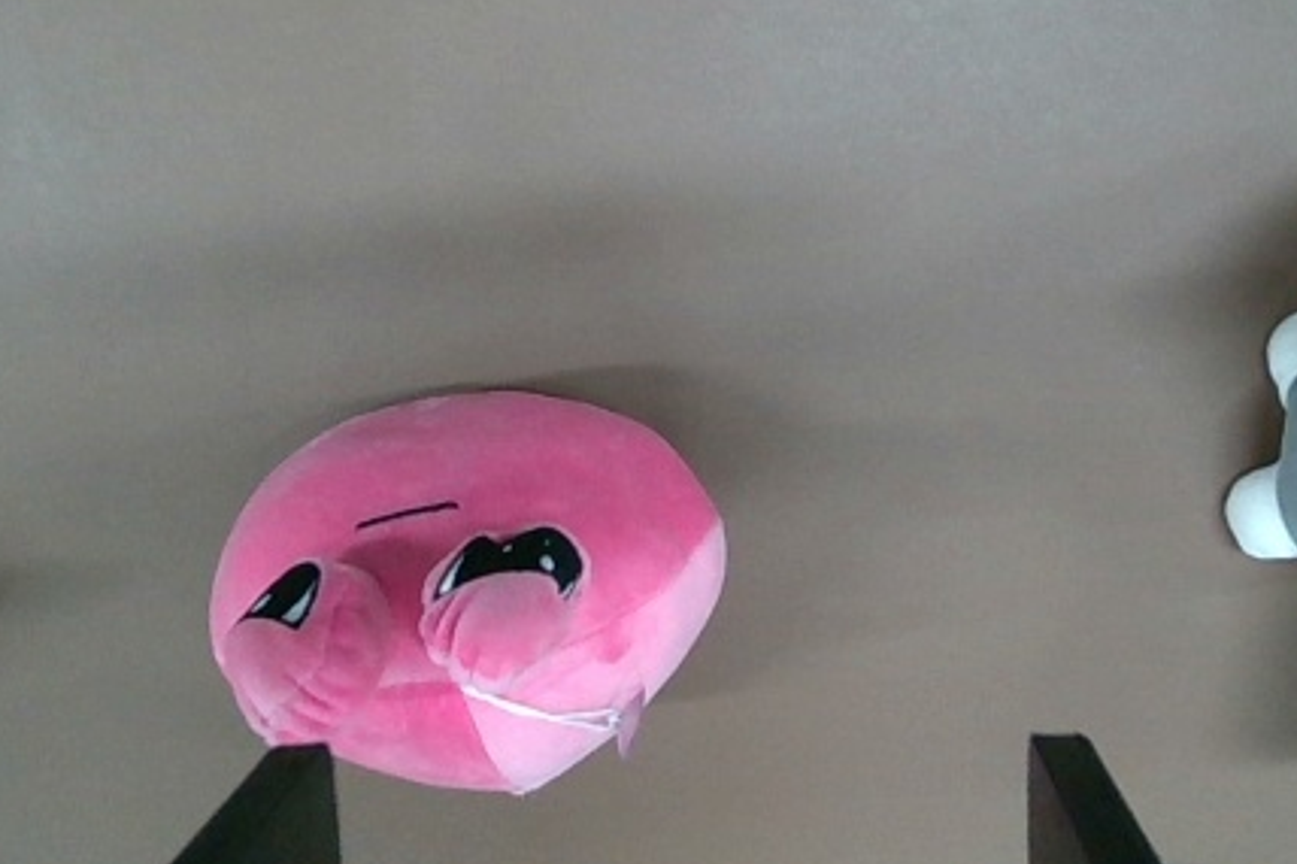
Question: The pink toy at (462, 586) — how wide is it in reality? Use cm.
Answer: roughly 17 centimeters

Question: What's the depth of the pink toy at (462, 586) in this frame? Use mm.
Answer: Approximately 334 millimeters.

